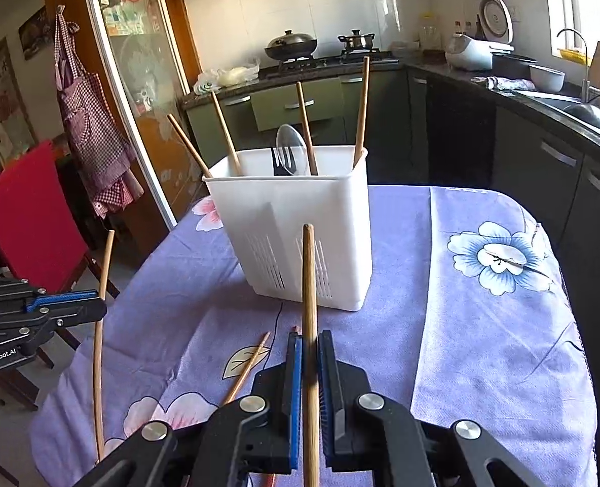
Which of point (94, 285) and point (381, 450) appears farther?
point (94, 285)

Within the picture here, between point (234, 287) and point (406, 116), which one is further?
point (406, 116)

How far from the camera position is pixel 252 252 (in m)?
0.315

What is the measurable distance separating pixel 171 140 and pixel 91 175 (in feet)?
1.602

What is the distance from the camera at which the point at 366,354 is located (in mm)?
274

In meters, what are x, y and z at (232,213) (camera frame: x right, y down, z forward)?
(-0.063, -0.028, 0.287)

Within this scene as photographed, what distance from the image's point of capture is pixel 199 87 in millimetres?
1722

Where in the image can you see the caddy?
[301,217]

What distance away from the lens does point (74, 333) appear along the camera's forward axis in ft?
4.626

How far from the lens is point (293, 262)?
300mm

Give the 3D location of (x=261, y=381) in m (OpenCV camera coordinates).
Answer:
(-0.013, 0.045, 0.095)

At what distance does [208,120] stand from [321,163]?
1608 mm

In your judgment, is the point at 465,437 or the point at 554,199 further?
the point at 554,199

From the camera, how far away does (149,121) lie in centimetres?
128.1

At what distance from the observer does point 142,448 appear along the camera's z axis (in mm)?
57

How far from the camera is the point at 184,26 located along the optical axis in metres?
1.658

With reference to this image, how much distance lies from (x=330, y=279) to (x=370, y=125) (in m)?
1.620

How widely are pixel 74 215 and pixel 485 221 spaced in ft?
8.813
